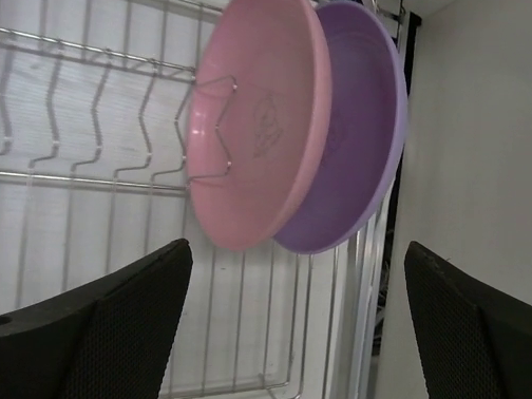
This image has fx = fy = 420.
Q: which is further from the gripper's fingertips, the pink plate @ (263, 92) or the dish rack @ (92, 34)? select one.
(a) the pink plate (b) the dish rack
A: (b)
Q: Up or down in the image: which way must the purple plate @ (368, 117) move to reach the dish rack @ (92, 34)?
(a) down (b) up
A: (b)
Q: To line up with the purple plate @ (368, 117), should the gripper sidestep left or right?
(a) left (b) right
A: (b)
